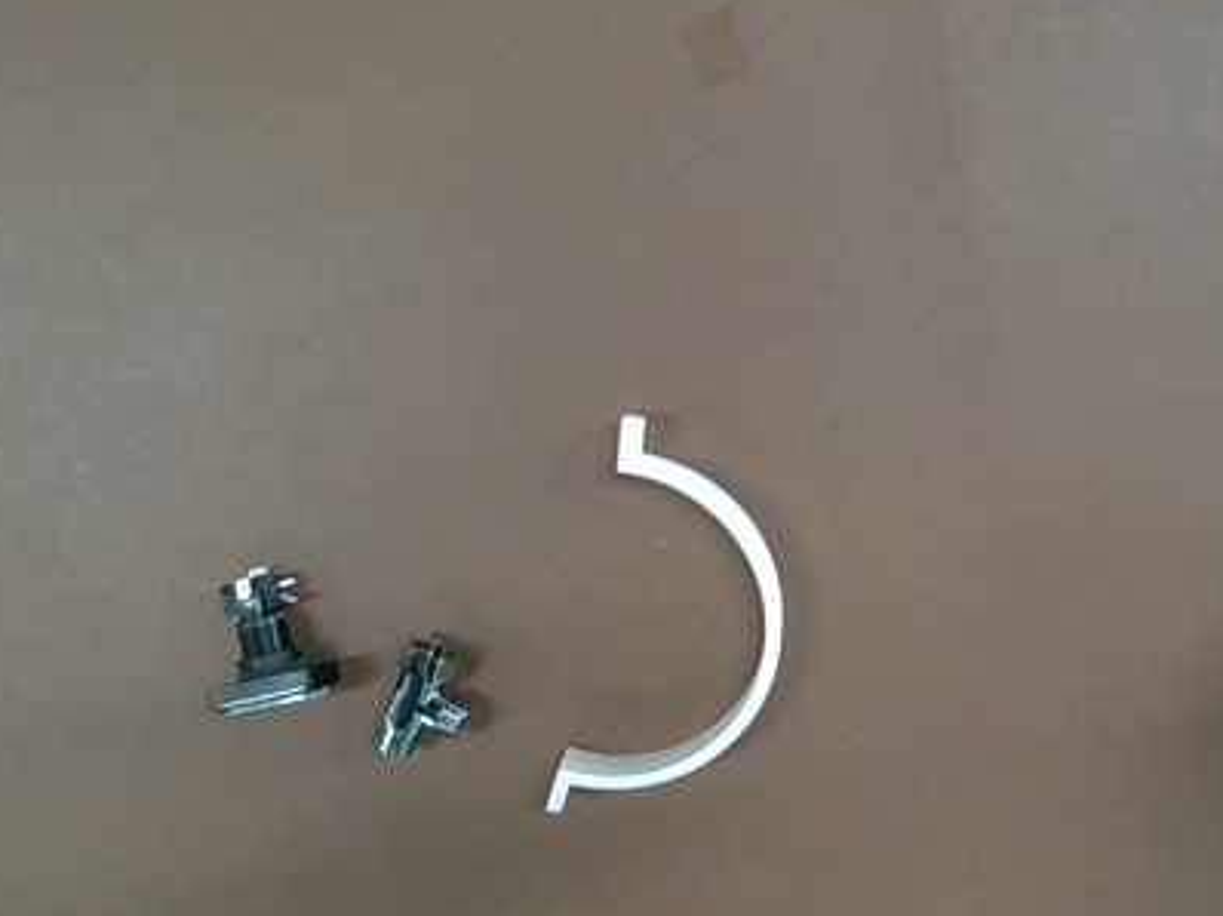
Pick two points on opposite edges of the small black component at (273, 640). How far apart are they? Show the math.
Actual size ≈ 6.3 cm
Edges: (273, 573), (273, 705)
Apparent size = 705 - 573 = 132 px
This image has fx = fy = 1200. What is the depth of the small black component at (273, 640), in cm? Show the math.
Depth = focal length * actual size / apparent size = 1200 * 6.3 / 132 = 57.3 cm
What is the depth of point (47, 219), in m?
0.538
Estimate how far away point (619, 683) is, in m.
0.576
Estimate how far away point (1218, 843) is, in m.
0.588
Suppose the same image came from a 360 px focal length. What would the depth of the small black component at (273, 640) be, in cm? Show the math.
Depth = focal length * actual size / apparent size = 360 * 6.3 / 132 = 17.2 cm
